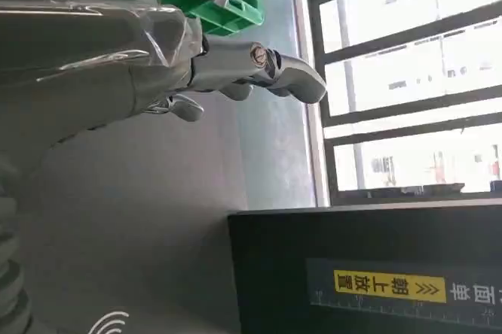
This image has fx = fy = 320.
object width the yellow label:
0.02 m
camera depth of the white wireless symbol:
0.18 m
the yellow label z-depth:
0.23 m
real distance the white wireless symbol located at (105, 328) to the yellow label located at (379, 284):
0.18 m
